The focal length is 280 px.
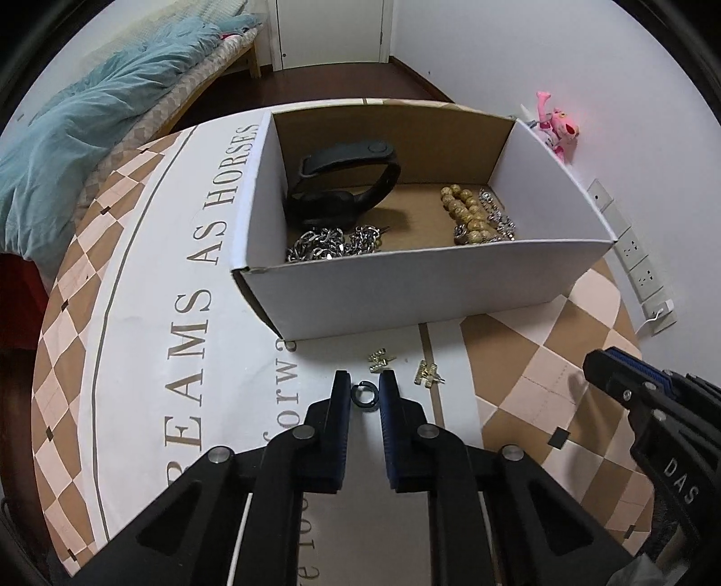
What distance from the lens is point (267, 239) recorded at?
0.378 feet

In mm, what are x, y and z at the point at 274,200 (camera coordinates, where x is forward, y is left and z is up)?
(132, 46, 55)

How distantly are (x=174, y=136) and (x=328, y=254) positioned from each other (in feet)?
1.05

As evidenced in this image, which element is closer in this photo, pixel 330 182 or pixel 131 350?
pixel 131 350

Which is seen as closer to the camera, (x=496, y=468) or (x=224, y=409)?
(x=496, y=468)

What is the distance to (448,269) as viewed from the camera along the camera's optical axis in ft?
0.33

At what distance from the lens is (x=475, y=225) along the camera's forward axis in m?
0.17

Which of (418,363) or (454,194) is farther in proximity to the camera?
(454,194)

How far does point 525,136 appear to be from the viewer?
14.4 cm

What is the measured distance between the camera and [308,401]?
13.1cm

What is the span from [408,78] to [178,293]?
2.11 meters

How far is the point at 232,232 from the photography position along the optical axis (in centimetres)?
17.7

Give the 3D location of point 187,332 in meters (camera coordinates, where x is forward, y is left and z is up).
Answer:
(0.143, 0.106, -0.016)

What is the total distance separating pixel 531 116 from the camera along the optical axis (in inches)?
24.27

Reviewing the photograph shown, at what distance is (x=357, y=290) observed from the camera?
0.339 ft

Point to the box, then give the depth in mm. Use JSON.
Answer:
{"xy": [406, 289], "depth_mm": 109}

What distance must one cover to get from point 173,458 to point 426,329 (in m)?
0.16

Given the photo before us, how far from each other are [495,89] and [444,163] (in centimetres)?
106.2

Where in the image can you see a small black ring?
(364,396)
